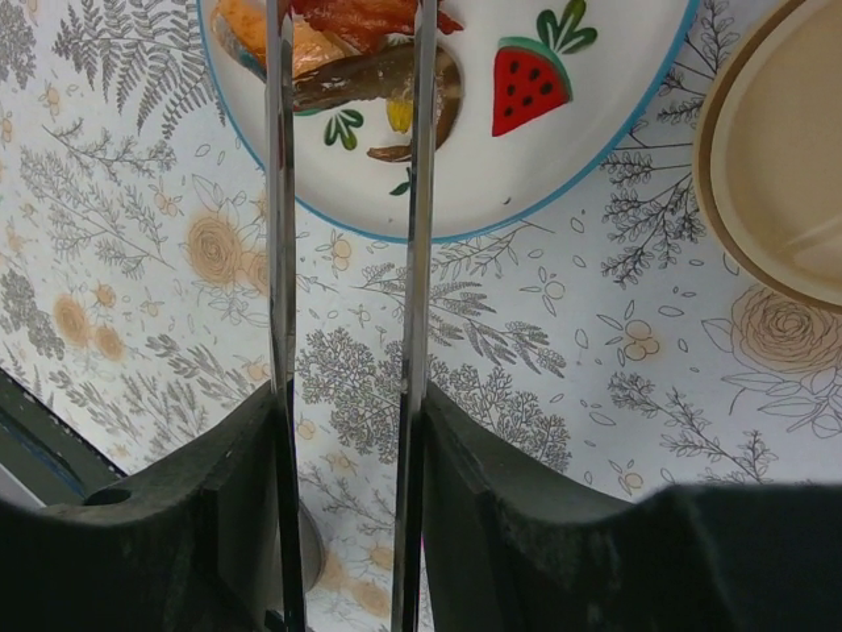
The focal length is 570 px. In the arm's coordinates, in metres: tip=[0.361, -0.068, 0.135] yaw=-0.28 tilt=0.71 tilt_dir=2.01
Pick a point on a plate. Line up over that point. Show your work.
Plate: at (504, 174)
Spot straight below the gripper: (495, 272)
Gap right in the picture ≈ 0.004 m
Gap up in the picture ≈ 0.044 m
Picture right, in the arm's axes = (cos(yaw), sin(yaw)) = (cos(-0.28), sin(-0.28)) = (0.961, -0.276)
Picture up, in the arm's axes = (-sin(yaw), cos(yaw)) = (0.276, 0.961)
Move = gap right × picture right + gap up × picture up = 0.004 × (0.961, -0.276) + 0.044 × (0.276, 0.961) = (0.016, 0.041) m
Goal = tip + move = (0.361, -0.068) + (0.016, 0.041) = (0.377, -0.027) m
Distance to move = √(0.016² + 0.041²) = 0.044 m
Already lined up (within 0.02 m)? 0.044 ≥ 0.02, so no
